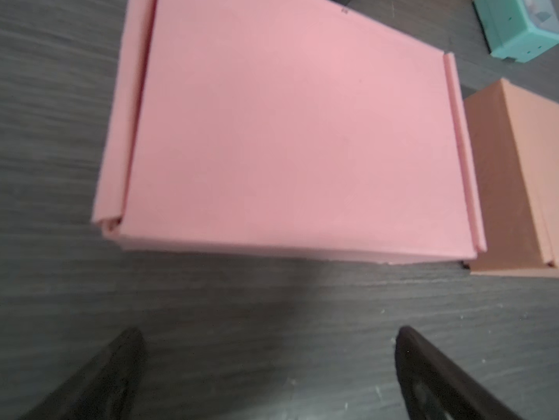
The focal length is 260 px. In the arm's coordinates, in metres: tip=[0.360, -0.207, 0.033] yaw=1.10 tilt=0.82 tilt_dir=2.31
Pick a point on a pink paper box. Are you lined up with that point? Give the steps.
Pink paper box: pixel (289, 138)
Where the gripper would land, going straight down: (246, 334)
Offset right in the image ≈ 0.001 m
Offset up in the image ≈ 0.067 m
Image right, in the arm's axes = (cos(yaw), sin(yaw)) = (cos(1.10), sin(1.10)) = (0.454, 0.891)
Image up, in the arm's axes = (-sin(yaw), cos(yaw)) = (-0.891, 0.454)
Move = offset right × image right + offset up × image up = 0.001 × (0.454, 0.891) + 0.067 × (-0.891, 0.454) = (-0.059, 0.031) m
Target = tip + move = (0.360, -0.207) + (-0.059, 0.031) = (0.301, -0.176) m
Length of the move = √((-0.059)² + 0.031²) = 0.067 m
Lined up (within 0.02 m)? 0.067 ≥ 0.02, so no
